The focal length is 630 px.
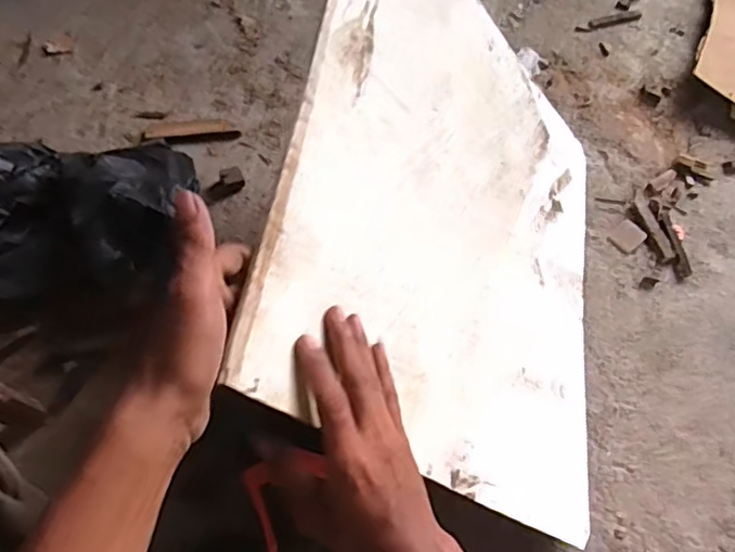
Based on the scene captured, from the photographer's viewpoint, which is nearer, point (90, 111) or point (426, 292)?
point (426, 292)

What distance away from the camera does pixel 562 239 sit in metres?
0.85

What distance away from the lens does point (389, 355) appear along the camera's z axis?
0.50 meters

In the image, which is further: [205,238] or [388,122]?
[388,122]

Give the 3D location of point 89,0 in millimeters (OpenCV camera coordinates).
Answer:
(-472, -471, 1104)

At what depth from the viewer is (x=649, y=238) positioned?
92.7 cm

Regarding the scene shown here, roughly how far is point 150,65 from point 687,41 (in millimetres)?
947

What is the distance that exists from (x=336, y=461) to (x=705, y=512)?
61.4 cm

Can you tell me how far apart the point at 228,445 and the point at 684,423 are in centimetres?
58.8

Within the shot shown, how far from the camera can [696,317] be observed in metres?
0.88

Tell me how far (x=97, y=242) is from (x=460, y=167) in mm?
436

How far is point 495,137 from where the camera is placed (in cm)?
75.4

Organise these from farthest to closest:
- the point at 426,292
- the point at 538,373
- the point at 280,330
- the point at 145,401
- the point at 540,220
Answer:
1. the point at 540,220
2. the point at 538,373
3. the point at 426,292
4. the point at 280,330
5. the point at 145,401

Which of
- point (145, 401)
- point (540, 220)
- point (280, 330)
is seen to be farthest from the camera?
point (540, 220)

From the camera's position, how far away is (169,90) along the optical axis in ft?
3.31

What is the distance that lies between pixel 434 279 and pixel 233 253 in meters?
0.22

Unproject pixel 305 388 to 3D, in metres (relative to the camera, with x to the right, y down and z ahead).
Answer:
(-0.039, 0.073, 0.417)

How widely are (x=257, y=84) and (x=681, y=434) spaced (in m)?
0.81

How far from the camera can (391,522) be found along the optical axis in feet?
1.34

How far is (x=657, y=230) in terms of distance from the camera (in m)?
0.93

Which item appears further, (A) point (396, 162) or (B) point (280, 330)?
(A) point (396, 162)

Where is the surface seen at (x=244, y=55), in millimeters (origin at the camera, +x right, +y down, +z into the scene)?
(-200, -362, 1044)

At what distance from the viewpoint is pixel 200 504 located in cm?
67.9
